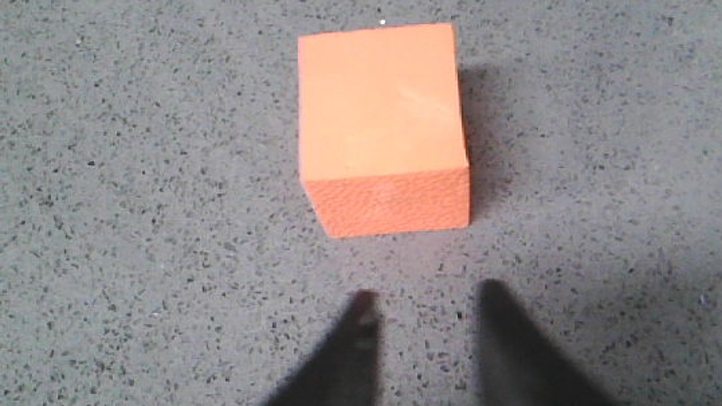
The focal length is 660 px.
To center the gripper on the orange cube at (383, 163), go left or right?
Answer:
left
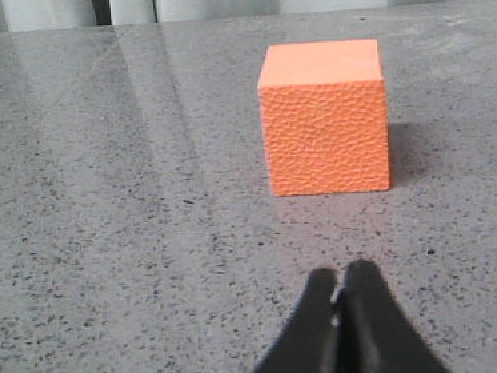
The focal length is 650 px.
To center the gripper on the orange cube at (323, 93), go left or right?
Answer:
left
